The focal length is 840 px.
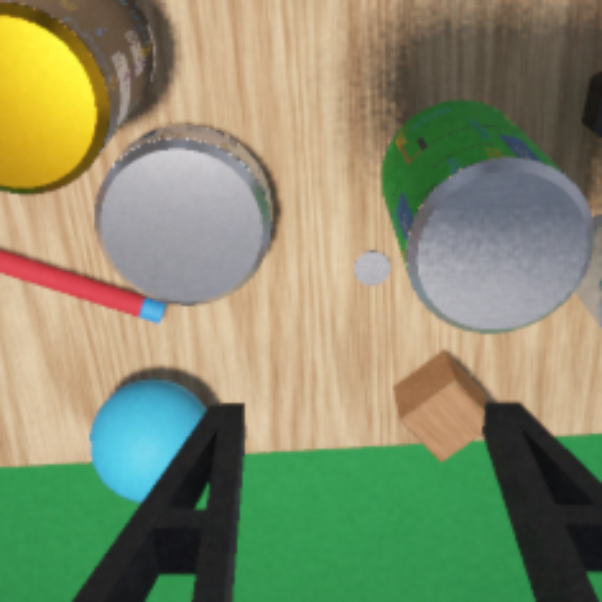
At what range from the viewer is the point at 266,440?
49.6 cm

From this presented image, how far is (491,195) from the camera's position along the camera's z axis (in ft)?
1.045

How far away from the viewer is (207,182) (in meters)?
0.393

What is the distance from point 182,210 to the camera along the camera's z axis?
0.398m

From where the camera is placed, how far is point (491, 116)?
15.04 inches

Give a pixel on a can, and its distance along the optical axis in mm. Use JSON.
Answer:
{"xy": [483, 218], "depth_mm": 322}

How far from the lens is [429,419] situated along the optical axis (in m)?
0.447

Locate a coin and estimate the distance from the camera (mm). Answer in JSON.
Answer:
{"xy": [371, 269], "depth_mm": 448}

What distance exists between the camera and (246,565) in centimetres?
157.0

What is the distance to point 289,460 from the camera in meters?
1.469
